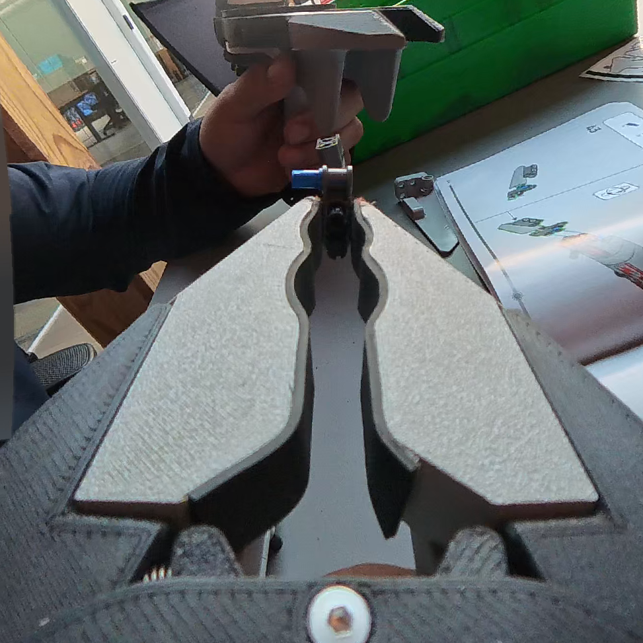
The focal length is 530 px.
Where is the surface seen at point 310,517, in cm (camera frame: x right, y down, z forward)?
(-0.4, 7.0, 20.9)

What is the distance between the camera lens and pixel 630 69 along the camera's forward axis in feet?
1.122

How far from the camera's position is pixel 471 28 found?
1.192ft

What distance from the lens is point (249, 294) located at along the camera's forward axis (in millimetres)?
99

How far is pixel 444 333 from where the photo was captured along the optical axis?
90mm

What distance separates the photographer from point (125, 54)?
4.528 m

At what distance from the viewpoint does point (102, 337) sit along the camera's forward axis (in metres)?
1.188

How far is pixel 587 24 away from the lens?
36.6cm

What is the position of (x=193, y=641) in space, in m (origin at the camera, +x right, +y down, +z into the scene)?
(-0.012, 0.028, 0.053)

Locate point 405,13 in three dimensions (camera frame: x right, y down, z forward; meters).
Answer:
(0.039, -0.145, 0.230)

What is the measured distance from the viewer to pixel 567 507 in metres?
0.067

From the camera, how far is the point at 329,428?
0.777 feet
